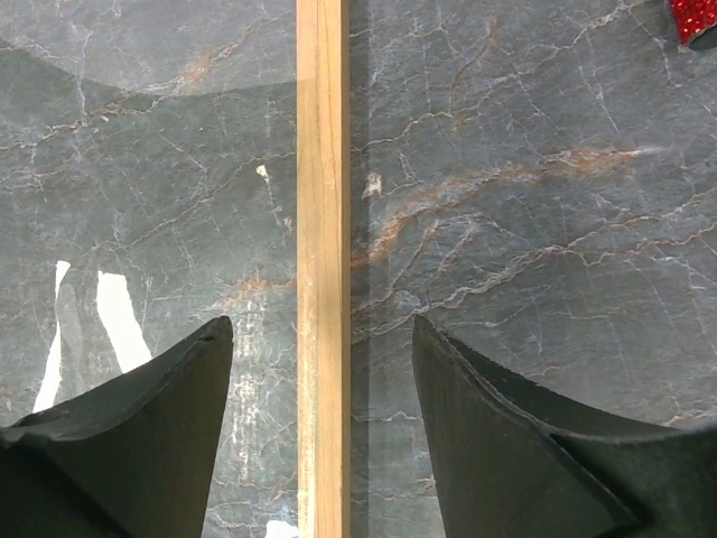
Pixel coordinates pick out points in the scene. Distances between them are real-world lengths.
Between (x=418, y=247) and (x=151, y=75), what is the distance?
0.144 metres

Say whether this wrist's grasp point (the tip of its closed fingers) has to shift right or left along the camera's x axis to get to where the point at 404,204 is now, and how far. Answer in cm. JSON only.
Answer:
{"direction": "right", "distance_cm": 3.0}

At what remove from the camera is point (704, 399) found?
0.172 meters

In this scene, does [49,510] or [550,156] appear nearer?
[49,510]

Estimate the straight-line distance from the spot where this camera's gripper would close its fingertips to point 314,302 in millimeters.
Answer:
49

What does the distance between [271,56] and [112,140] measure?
0.086 metres

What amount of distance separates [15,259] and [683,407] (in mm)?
296

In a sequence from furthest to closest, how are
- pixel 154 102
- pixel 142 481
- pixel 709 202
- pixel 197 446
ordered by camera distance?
pixel 154 102
pixel 709 202
pixel 197 446
pixel 142 481

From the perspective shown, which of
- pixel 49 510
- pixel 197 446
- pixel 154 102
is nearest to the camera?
pixel 49 510

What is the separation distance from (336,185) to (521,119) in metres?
0.073

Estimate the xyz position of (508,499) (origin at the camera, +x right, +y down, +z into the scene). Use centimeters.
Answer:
(2.2, 3.5, 7.4)

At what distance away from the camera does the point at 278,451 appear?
204 mm

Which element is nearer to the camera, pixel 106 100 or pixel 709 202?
pixel 709 202

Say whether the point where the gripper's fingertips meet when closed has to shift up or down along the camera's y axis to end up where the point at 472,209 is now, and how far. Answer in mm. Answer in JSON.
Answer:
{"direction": "up", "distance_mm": 40}

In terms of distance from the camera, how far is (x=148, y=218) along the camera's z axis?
8.47 inches

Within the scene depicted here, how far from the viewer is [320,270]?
0.196 meters

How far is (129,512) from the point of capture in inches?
2.79

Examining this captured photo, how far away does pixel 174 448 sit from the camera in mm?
91

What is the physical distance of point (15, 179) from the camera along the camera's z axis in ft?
0.756

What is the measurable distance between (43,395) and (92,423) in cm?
20.4

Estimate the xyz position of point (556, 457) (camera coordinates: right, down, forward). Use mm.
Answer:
(23, 22, 59)

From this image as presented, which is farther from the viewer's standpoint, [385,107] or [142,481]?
[385,107]

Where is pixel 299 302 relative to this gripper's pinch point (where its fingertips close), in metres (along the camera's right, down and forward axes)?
(-0.013, -0.004, 0.051)

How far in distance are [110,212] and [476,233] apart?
0.541ft

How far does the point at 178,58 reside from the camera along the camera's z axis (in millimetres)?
211

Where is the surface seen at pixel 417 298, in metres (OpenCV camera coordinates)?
(0.023, 0.012, 0.191)

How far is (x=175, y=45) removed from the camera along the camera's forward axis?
211mm
